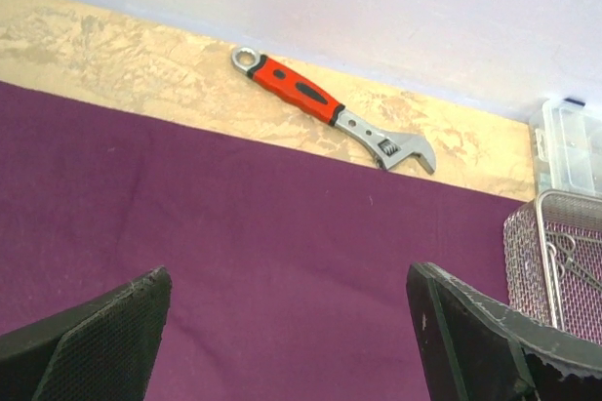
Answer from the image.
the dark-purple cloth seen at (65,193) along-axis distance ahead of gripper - 16.8cm
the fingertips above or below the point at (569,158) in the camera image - below
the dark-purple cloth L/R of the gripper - left
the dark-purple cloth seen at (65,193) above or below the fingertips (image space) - above
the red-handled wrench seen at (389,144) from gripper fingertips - 33.6cm
